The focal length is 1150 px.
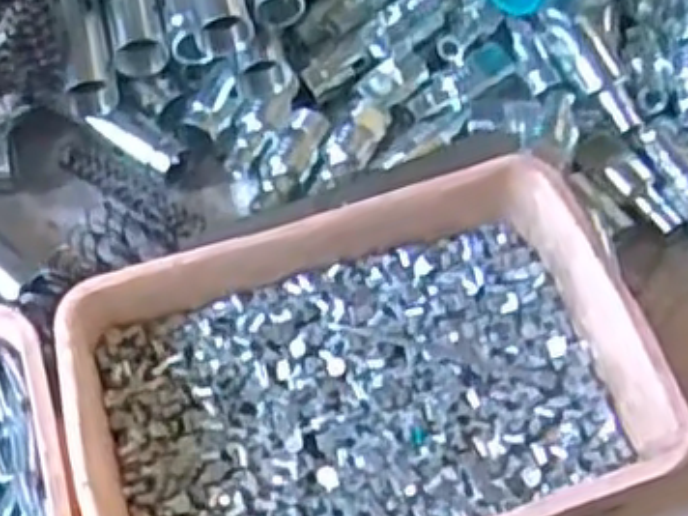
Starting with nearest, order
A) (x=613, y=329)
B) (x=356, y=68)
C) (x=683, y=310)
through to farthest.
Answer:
(x=613, y=329)
(x=683, y=310)
(x=356, y=68)

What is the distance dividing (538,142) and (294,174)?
0.332ft

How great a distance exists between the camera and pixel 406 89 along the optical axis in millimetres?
512

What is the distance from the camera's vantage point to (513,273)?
46.4 centimetres

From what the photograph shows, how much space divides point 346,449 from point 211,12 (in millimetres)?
186

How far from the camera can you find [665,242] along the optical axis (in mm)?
478

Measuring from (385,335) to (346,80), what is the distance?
0.429 feet

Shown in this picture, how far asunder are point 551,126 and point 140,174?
0.572ft

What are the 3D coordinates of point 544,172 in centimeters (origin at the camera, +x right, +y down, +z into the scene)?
(7.6, -3.3, 44.9)

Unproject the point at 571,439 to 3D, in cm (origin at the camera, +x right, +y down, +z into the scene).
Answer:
(8.2, 6.6, 42.9)

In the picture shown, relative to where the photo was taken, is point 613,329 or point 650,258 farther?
point 650,258

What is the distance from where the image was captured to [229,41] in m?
0.483

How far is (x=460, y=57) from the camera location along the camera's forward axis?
516 mm

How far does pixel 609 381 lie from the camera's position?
17.15 inches

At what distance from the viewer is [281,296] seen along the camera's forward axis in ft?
1.497

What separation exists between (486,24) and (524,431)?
0.194 metres

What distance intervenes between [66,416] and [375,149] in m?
0.178

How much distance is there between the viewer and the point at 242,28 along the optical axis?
48.1 centimetres

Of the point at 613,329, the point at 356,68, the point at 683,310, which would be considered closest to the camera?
the point at 613,329

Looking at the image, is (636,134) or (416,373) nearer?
(416,373)

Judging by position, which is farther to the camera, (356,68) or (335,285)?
(356,68)

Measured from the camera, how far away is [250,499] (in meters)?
0.414

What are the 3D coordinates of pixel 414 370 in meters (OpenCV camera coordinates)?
(0.027, 0.043, 0.445)
